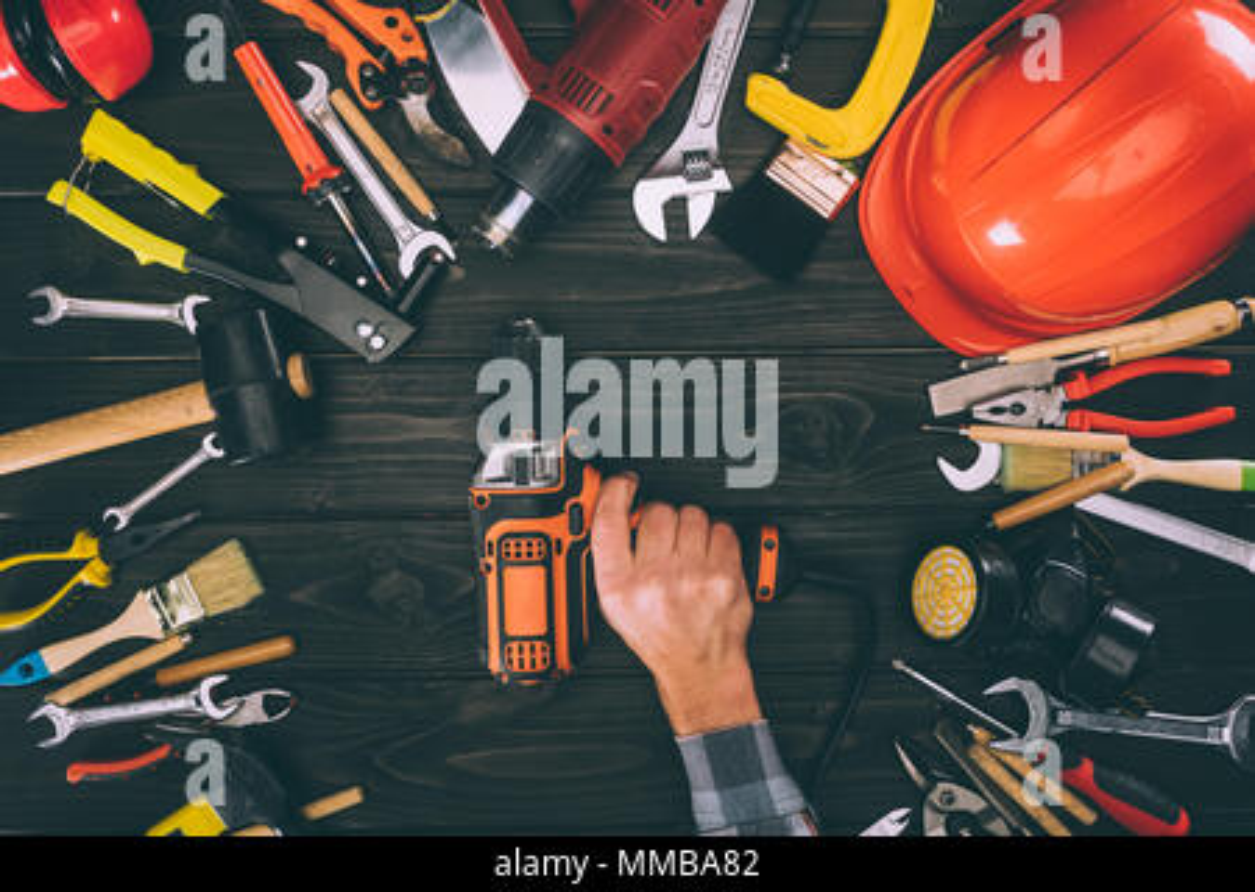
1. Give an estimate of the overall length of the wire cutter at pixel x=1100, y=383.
Maybe 0.172 metres.
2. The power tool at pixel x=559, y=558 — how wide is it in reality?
0.203 metres, roughly.
